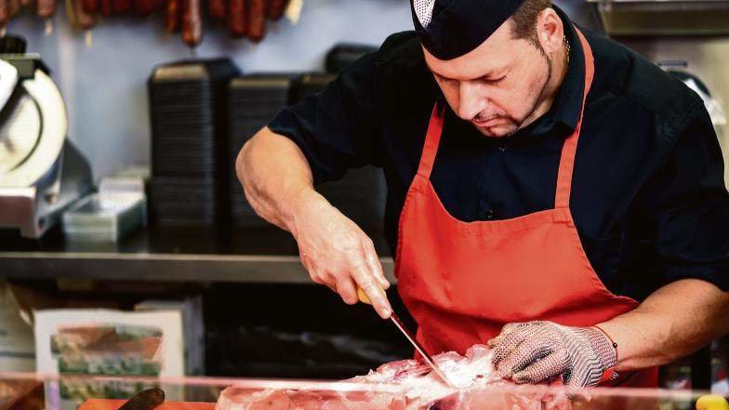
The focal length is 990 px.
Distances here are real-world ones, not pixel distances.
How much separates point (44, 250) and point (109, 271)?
0.87 ft

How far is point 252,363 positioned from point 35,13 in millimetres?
1797

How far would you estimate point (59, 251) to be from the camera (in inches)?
133

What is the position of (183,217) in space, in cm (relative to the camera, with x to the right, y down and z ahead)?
(-70, 5, 381)

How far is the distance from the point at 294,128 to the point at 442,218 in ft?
1.59

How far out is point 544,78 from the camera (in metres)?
1.97

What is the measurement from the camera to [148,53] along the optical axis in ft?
13.8

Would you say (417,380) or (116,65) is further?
(116,65)

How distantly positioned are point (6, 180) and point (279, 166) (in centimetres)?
158

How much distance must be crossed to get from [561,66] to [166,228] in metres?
2.08

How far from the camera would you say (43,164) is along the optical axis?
3478 millimetres

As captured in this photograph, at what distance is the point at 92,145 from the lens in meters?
4.30

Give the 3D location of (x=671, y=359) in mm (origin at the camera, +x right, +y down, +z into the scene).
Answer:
(604, 303, 1960)

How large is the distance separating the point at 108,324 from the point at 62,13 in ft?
5.03

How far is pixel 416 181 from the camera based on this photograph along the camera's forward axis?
2.25 meters

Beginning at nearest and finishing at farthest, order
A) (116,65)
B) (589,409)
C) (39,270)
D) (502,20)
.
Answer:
(589,409) → (502,20) → (39,270) → (116,65)

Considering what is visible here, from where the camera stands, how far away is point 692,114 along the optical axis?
204cm

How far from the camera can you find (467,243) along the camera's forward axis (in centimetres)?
214

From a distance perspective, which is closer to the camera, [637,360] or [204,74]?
[637,360]

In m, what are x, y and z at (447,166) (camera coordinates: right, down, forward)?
(0.19, -0.09, 2.22)

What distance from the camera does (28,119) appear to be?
354 centimetres

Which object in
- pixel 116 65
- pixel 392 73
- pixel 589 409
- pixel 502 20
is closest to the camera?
pixel 589 409

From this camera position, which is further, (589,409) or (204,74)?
(204,74)
